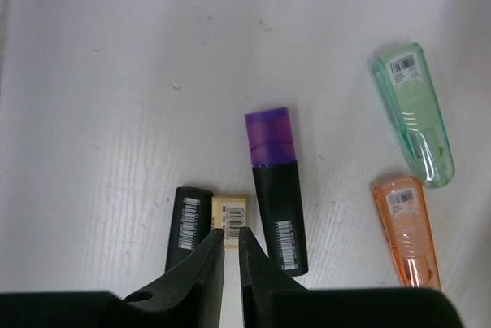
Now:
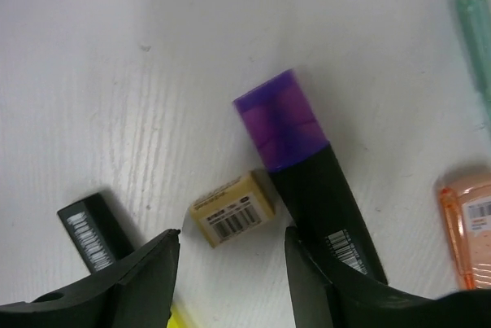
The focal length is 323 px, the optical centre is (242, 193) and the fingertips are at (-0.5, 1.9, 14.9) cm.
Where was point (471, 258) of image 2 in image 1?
[395, 234]
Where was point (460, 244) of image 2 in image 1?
[388, 225]
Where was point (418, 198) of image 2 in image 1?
[359, 194]
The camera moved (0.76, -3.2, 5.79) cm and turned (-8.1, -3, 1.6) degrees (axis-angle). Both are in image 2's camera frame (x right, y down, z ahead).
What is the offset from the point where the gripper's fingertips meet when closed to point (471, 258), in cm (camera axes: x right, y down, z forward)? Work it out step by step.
In image 1: (395, 234)
Lens distortion: small
Without the rotation = (395, 234) rotated by (8.1, 3, -1.6) degrees = (416, 184)
Disparity in y = 184 - 258 = -74 px
Pixels from centre = 184 - 193 = -9 px
Depth = (focal length * move down - pixels from centre * move ahead) / disparity = (323 * (-3.2) - (-9) * 5.79) / (-74) = (-1033.6 - (-52.11)) / (-74) = -981.49 / (-74) = 13.3 cm
Right of the camera = (x - centre x) * depth / focal length = (471 - 242) * 13.3 / 323 = 9.4 cm
Down from the camera = (y - centre y) * depth / focal length = (258 - 193) * 13.3 / 323 = 2.7 cm
Offset = (right, down, depth) - fingertips = (9.4, 2.7, 13.3) - (-0.5, 1.9, 14.9) = (9.9, 0.8, -1.6) cm
Between the fingers? no
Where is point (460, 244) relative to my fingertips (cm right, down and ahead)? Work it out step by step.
In image 1: (388, 225)
Lens distortion: small
Without the rotation = (388, 225) rotated by (8.1, 3, -1.6) degrees = (409, 175)
Disparity in y = 175 - 244 = -69 px
Pixels from centre = 175 - 193 = -18 px
Depth = (focal length * move down - pixels from centre * move ahead) / disparity = (323 * (-3.2) - (-18) * 5.79) / (-69) = (-1033.6 - (-104.22)) / (-69) = -929.38 / (-69) = 13.5 cm
Right of the camera ≈ 9.3 cm
Down from the camera ≈ 2.1 cm
Offset = (right, down, depth) - fingertips = (9.3, 2.1, 13.5) - (-0.5, 1.9, 14.9) = (9.8, 0.2, -1.4) cm
Between the fingers? no
